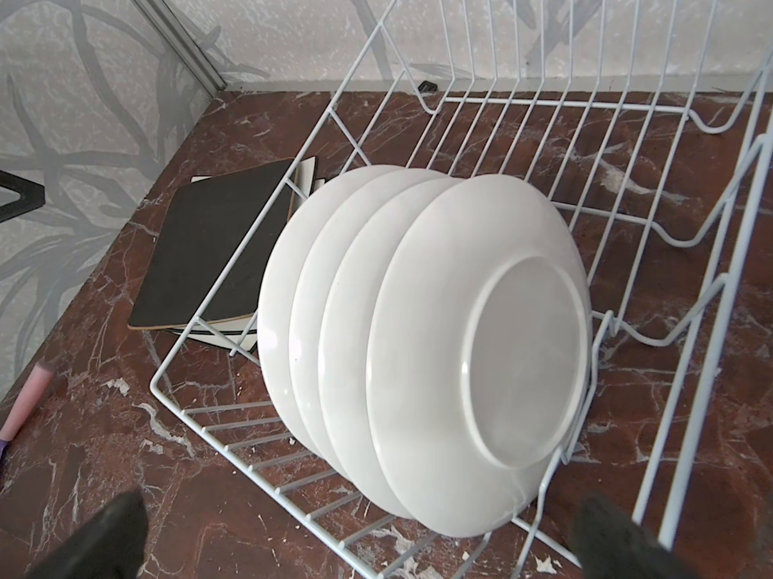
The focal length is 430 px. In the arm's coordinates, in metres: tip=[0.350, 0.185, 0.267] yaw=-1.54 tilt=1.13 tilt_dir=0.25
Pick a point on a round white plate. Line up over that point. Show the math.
Round white plate: at (482, 312)
Spot straight below the gripper: (514, 562)
Offset right in the image ≈ 0.025 m (measured in the arm's xy plane; from this camera angle, the point appears left of the landing spot)
Offset up in the image ≈ 0.094 m
Image right, in the arm's axes = (cos(yaw), sin(yaw)) = (cos(-1.54), sin(-1.54)) = (0.031, -1.000)
Image up, in the arm's axes = (-sin(yaw), cos(yaw)) = (1.000, 0.031)
Move = offset right · image right + offset up · image up = 0.025 · (0.031, -1.000) + 0.094 · (1.000, 0.031) = (0.095, -0.022) m
Target = tip + move = (0.350, 0.185) + (0.095, -0.022) = (0.445, 0.163) m
Length of the move = √(0.095² + (-0.022)²) = 0.098 m
Lined up to begin with (within 0.02 m)? 0.098 ≥ 0.02, so no
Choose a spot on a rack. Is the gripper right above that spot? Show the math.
Rack: at (584, 116)
Spot straight below the gripper: (514, 562)
Offset right in the image ≈ 0.143 m
Offset up in the image ≈ 0.343 m
Image right, in the arm's axes = (cos(yaw), sin(yaw)) = (cos(-1.54), sin(-1.54)) = (0.031, -1.000)
Image up, in the arm's axes = (-sin(yaw), cos(yaw)) = (1.000, 0.031)
Move = offset right · image right + offset up · image up = 0.143 · (0.031, -1.000) + 0.343 · (1.000, 0.031) = (0.347, -0.132) m
Target = tip + move = (0.350, 0.185) + (0.347, -0.132) = (0.697, 0.053) m
Length of the move = √(0.347² + (-0.132)²) = 0.371 m
Lined up (within 0.02 m)? 0.371 ≥ 0.02, so no
